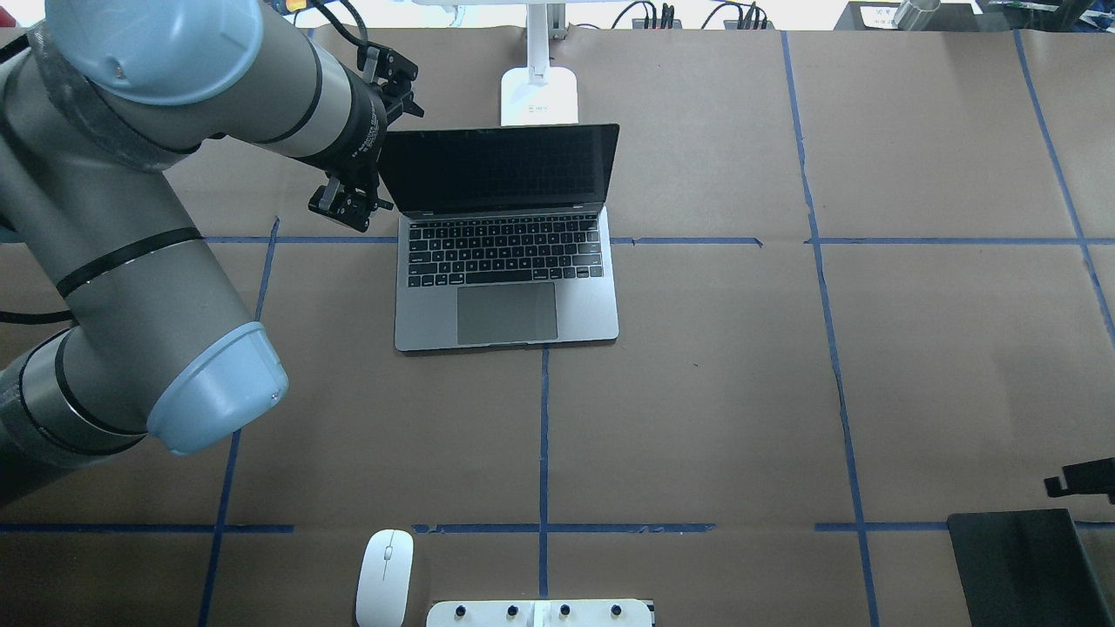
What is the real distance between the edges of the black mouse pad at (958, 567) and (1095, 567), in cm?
16.0
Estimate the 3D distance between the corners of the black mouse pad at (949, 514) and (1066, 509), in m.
0.14
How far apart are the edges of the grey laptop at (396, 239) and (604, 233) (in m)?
0.30
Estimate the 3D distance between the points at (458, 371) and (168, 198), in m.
0.51
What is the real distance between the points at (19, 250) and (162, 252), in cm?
80.8
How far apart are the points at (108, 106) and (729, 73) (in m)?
0.93
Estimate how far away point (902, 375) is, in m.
0.83
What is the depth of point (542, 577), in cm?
73.7
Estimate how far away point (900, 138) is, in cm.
96.8
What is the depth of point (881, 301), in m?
0.86
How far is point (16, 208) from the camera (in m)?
0.30
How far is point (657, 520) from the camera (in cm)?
76.2
